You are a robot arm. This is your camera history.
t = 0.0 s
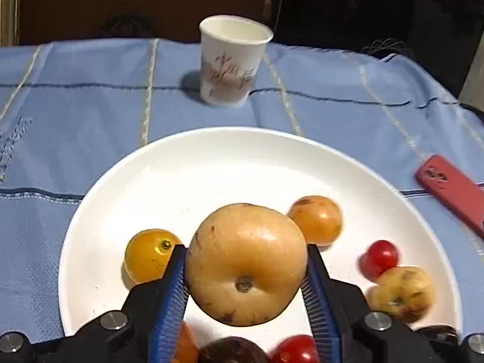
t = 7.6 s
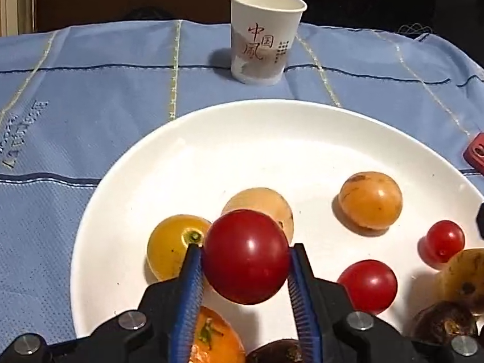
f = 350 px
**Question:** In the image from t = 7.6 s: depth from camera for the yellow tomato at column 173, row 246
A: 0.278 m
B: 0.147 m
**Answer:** B

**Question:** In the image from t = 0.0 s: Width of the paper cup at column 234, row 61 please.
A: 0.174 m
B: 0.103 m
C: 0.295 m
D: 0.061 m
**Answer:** D

